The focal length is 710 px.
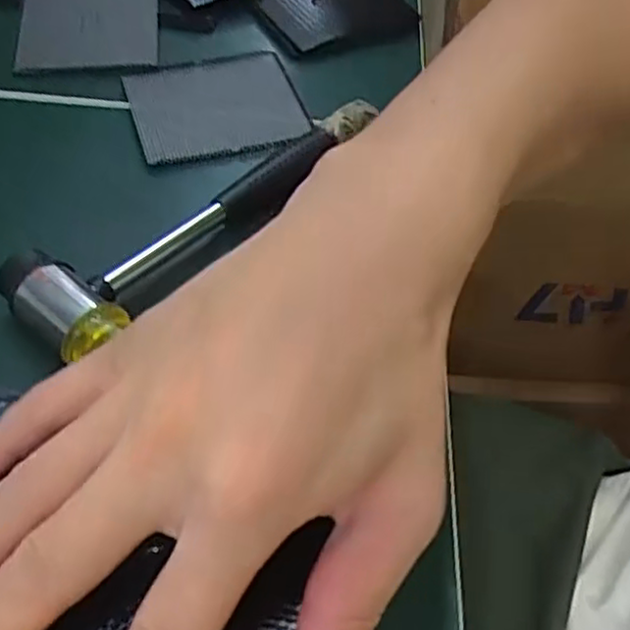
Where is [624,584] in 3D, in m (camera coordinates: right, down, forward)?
(0.189, 0.164, 0.436)

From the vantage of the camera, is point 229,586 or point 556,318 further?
point 556,318

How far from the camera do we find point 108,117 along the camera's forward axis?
45.4 cm

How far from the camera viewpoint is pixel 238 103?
1.563 ft

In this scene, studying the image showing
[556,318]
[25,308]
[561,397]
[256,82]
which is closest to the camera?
[25,308]

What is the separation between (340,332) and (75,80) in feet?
1.22

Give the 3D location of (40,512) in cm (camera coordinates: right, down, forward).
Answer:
(-7.2, 5.2, 18.5)

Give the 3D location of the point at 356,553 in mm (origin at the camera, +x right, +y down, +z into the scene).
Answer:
(11, 63, 188)

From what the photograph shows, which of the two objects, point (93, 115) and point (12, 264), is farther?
point (93, 115)

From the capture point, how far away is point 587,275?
58.5cm

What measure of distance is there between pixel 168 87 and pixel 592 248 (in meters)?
0.34

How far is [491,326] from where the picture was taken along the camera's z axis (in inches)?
25.30

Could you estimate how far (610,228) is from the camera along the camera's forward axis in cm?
54.4

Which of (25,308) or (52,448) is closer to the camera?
(52,448)

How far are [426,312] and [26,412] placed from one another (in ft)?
0.40

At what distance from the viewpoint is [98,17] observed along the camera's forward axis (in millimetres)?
500

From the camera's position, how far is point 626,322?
629mm

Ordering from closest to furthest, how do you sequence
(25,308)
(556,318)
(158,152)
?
(25,308)
(158,152)
(556,318)

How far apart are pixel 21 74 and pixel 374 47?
247mm

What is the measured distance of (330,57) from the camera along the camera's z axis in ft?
1.67

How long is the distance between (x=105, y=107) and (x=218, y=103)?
2.88 inches

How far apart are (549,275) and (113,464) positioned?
47.7 centimetres

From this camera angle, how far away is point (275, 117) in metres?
0.46
